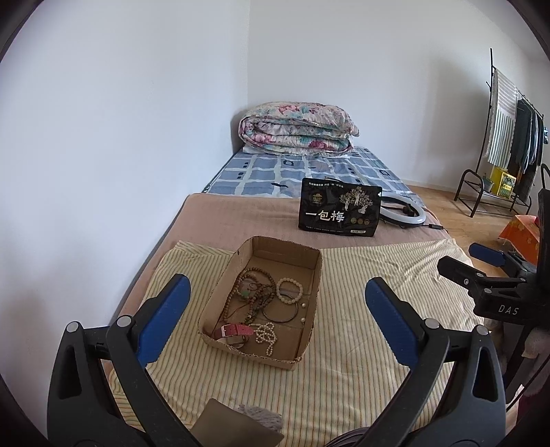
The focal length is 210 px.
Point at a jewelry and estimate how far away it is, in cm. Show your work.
Position in the image: (283, 280)
Edge pixels: (277, 282), (299, 299)
Size in pixels = sqrt((299 - 277)^2 + (299 - 282)^2) = 28 px
Real size ≈ 5.8 cm
Distance from the camera = focal length * real size / size in pixels = 210 * 5.8 / 28 = 43.5 cm
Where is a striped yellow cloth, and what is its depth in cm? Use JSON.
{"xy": [348, 374], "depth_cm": 26.8}
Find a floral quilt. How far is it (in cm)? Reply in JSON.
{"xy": [275, 128], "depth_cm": 119.8}
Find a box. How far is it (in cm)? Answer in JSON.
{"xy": [281, 258], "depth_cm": 48.5}
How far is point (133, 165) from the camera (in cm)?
40.5
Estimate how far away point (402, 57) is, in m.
1.179
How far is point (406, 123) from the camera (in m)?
1.512
